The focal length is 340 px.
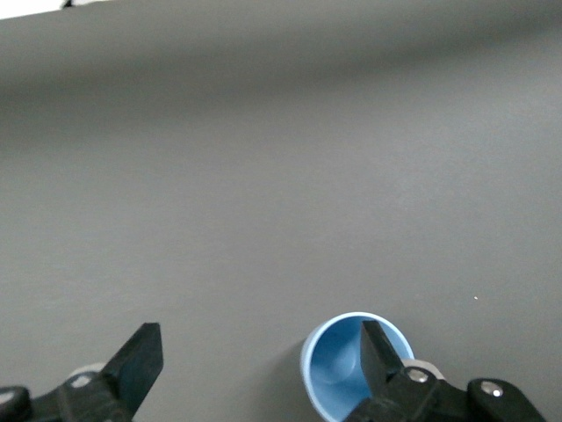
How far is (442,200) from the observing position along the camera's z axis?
0.40 metres

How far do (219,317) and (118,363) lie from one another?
22.9 centimetres

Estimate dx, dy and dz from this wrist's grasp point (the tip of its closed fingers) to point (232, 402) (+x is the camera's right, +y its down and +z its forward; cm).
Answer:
(-3.8, 11.5, 15.5)

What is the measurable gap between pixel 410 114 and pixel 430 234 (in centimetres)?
15.7

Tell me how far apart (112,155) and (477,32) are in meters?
0.52

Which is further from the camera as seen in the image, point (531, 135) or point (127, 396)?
point (531, 135)

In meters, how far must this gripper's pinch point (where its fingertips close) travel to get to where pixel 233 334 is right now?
0.19

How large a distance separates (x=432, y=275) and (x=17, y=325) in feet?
1.39

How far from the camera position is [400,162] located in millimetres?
411

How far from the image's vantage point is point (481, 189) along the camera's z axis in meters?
0.41

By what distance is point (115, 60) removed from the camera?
424mm

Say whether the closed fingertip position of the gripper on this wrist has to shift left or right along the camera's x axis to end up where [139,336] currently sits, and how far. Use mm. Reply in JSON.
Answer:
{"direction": "left", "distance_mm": 48}

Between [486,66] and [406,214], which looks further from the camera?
[486,66]

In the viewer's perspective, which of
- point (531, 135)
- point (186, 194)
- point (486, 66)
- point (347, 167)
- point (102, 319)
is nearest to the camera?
point (102, 319)

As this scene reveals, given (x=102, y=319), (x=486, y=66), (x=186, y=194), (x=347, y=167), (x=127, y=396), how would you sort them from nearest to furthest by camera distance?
(x=127, y=396) → (x=102, y=319) → (x=186, y=194) → (x=347, y=167) → (x=486, y=66)

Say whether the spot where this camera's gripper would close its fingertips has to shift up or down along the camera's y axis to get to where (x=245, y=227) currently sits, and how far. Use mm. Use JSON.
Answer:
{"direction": "up", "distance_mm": 49}

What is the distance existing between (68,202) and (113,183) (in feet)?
0.16

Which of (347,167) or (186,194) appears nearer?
(186,194)

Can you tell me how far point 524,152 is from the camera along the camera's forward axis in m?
0.43

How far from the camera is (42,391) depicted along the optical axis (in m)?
0.31

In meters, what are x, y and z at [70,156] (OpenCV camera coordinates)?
(-0.241, -0.066, 0.381)

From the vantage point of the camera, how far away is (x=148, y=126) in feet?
1.31

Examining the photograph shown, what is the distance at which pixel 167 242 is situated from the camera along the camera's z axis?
361mm

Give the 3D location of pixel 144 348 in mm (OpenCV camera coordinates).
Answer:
(-55, 53, 134)

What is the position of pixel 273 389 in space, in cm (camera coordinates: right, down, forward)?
(-1.0, 16.8, 32.5)

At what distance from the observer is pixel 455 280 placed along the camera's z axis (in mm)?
371

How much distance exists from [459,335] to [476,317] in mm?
28
